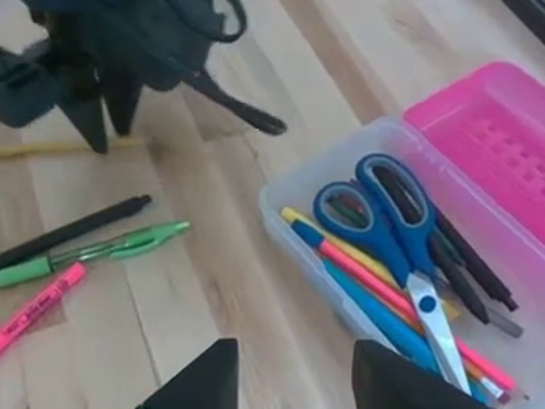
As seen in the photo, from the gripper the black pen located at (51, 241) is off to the left.
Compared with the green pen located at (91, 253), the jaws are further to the right in the image.
